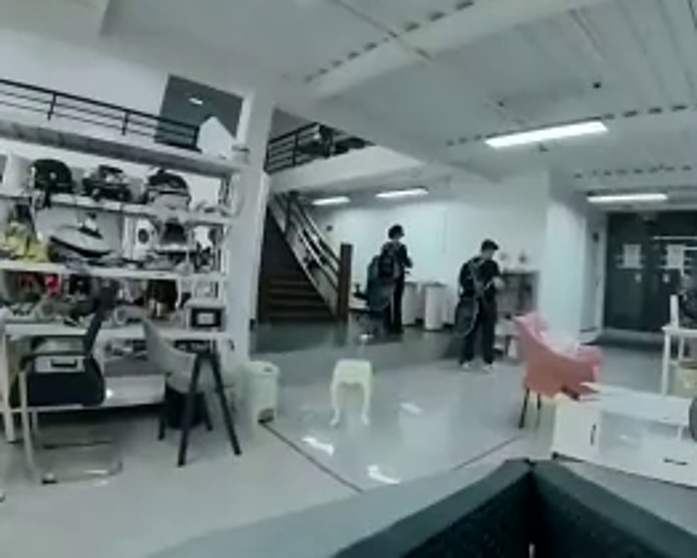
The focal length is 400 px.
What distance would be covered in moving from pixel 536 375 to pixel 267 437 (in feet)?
6.450

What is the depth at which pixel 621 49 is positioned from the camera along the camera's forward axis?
2185mm

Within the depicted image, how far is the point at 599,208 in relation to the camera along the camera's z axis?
16.434 feet

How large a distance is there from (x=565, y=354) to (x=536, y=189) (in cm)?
321.8

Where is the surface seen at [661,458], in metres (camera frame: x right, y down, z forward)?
(1.588, 1.044, 1.616)

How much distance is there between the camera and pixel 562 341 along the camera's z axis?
115.84 inches

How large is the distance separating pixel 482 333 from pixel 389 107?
2930mm

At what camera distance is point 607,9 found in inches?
73.19

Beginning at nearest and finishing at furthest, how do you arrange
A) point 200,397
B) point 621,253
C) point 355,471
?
point 355,471
point 200,397
point 621,253

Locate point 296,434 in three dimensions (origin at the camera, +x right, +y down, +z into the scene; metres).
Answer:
(-0.398, 1.065, 2.868)

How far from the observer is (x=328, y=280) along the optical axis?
7086 mm

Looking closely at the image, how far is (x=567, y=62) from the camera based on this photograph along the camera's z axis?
2583 millimetres

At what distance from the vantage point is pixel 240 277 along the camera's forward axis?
367.7 centimetres

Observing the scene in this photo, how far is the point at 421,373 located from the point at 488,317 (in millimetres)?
1067

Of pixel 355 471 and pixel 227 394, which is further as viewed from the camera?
pixel 227 394

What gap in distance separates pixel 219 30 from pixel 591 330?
18.721 feet

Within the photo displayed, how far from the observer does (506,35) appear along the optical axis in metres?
2.504

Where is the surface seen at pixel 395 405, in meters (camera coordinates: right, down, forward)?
(0.362, 1.109, 3.520)

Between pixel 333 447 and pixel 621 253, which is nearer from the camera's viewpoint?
pixel 333 447

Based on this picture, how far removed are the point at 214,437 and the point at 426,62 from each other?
3.071m

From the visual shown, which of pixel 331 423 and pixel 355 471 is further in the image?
pixel 331 423

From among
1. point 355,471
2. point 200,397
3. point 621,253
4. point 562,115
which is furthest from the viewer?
point 621,253

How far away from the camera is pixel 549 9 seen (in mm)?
1822
